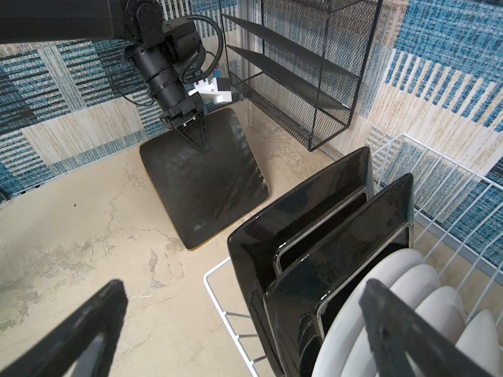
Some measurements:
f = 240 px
The black-backed square plate @ column 210, row 187 sits 39 cm from the gripper's fingertips.
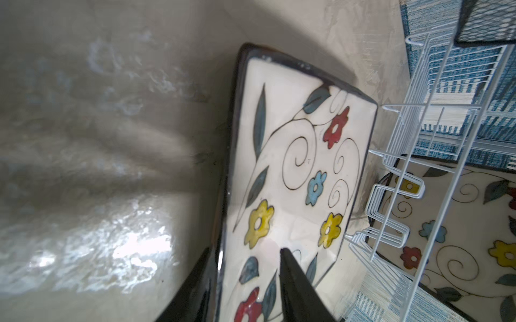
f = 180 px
The square flowered plate @ column 303, row 121 sits 9 cm from the gripper's fingertips.
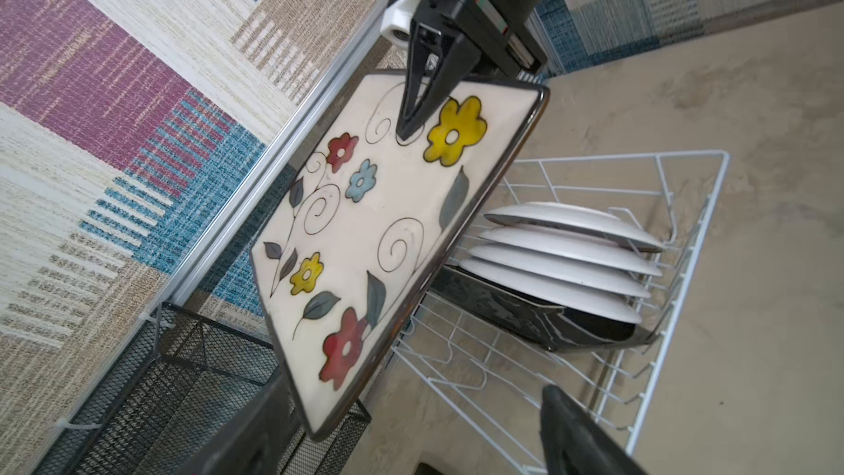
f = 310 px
The square flowered plate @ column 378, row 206 sits 14 cm from the gripper's fingertips.
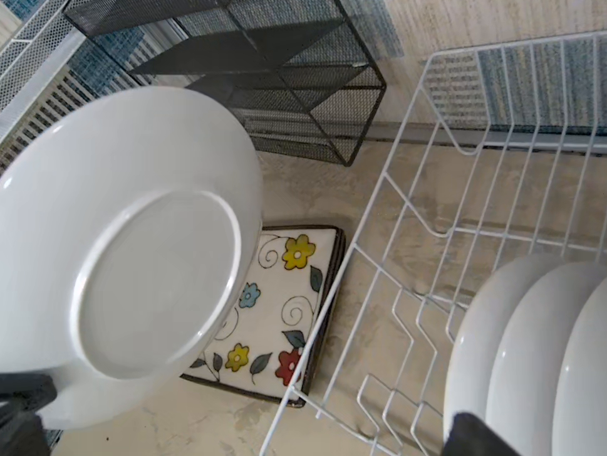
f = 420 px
The round white plate @ column 117, row 225 sits 13 cm from the gripper's fingertips.
